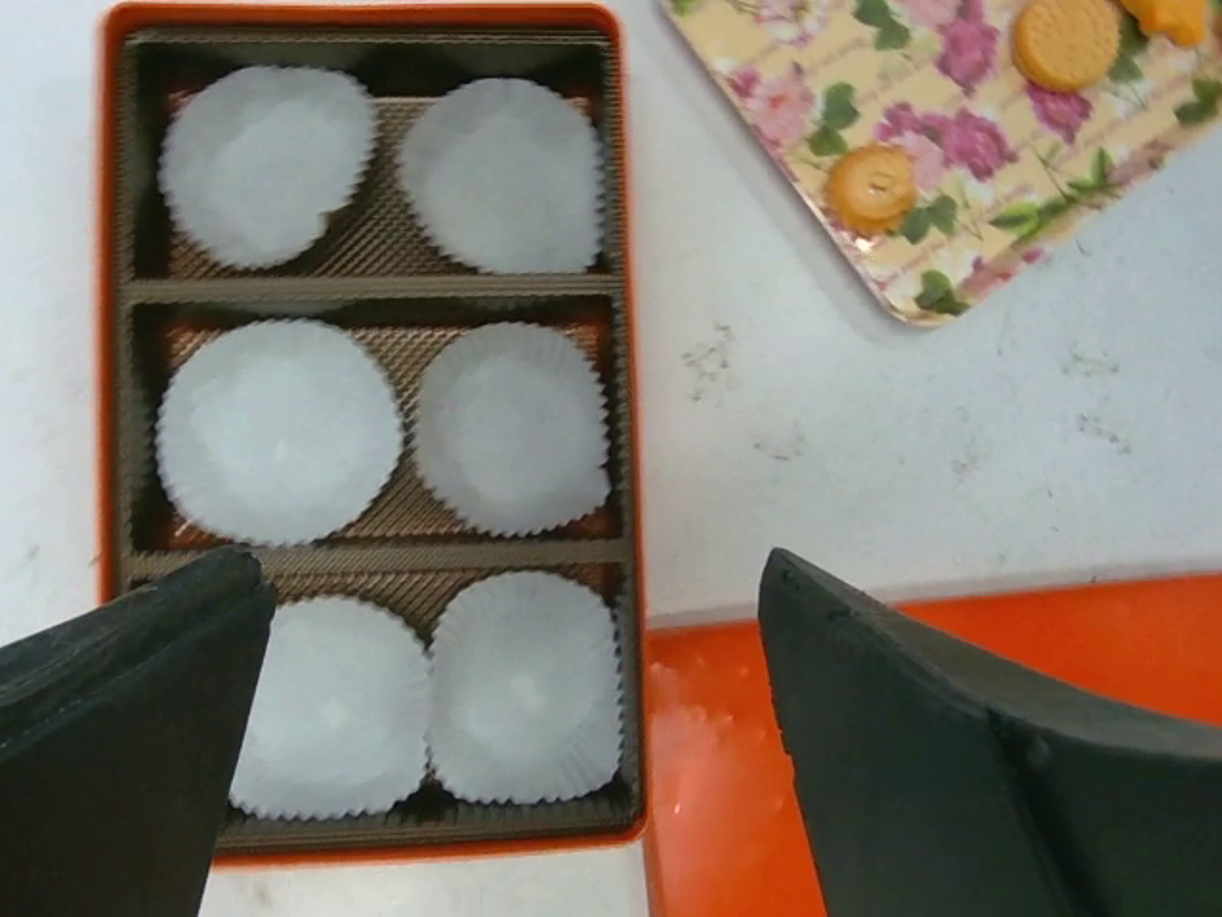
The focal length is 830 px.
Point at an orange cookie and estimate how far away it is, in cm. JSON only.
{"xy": [1064, 37], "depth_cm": 37.7}
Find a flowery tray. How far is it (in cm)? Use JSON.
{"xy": [844, 75], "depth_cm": 38.0}
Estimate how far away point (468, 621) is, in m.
0.348
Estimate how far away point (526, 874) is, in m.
0.353
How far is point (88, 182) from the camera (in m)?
0.358
